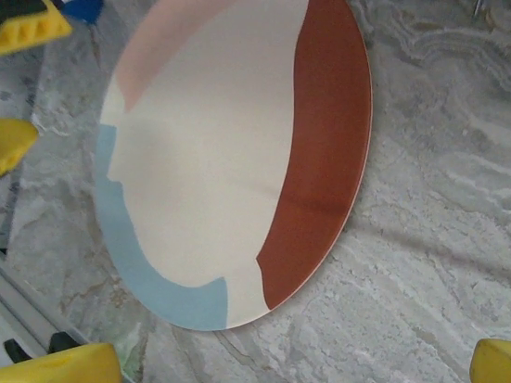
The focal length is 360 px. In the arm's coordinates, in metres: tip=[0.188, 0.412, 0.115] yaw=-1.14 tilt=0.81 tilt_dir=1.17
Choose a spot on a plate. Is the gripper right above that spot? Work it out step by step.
Plate: pixel (236, 120)
Spot straight below the gripper: (412, 316)
Gap right in the picture: about -0.103 m
Gap up in the picture: about 0.120 m
Picture right, in the arm's axes = (cos(yaw), sin(yaw)) = (cos(-1.14), sin(-1.14)) = (0.418, -0.909)
Picture up, in the arm's axes = (-sin(yaw), cos(yaw)) = (0.909, 0.418)
Move = gap right * picture right + gap up * picture up = -0.103 * (0.418, -0.909) + 0.120 * (0.909, 0.418) = (0.066, 0.144) m
Goal = tip + move = (0.188, 0.412) + (0.066, 0.144) = (0.254, 0.556) m
Distance to move = sqrt(0.066^2 + 0.144^2) = 0.158 m
Lined up (within 0.02 m)? 0.158 >= 0.02, so no
